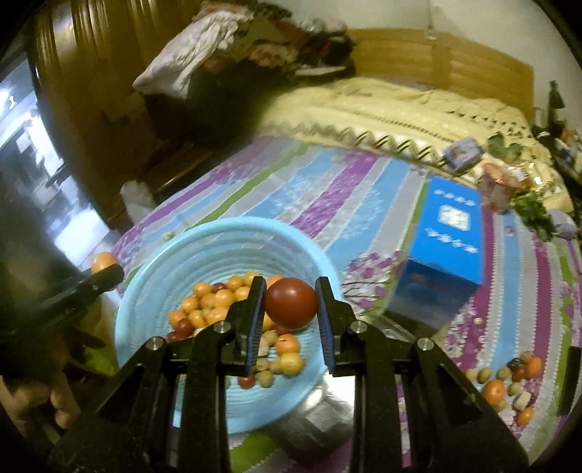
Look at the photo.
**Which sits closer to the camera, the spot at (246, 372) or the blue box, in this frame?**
spot at (246, 372)

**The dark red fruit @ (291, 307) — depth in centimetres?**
10.4

